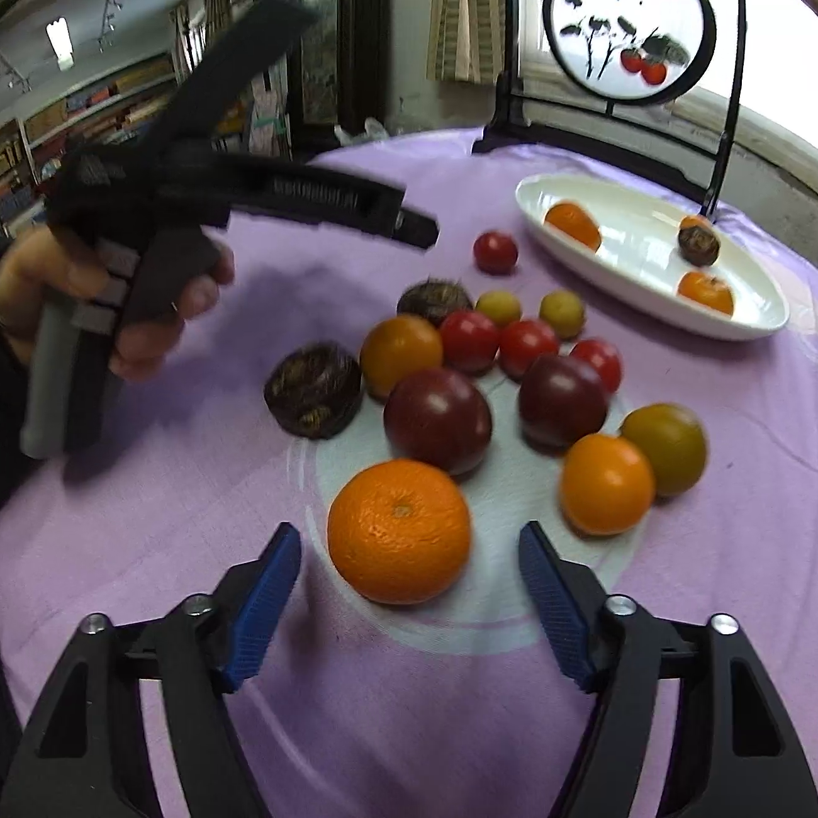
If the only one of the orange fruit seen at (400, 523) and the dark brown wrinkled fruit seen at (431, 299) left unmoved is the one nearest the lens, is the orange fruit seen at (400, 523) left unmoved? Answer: yes
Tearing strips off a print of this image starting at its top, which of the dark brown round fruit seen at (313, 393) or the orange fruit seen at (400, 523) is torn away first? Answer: the dark brown round fruit
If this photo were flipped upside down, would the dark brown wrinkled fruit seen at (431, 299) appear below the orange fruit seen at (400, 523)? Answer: yes
